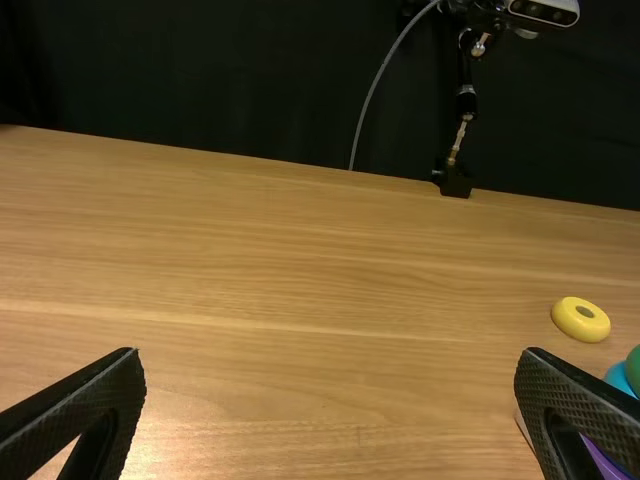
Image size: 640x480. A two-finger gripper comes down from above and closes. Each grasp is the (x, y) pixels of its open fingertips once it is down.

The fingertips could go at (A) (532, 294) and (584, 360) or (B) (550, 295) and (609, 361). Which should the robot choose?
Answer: B

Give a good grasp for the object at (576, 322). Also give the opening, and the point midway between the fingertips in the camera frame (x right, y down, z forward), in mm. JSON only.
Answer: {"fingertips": [[540, 303], [616, 347]], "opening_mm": 71, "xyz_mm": [244, 83, 373]}

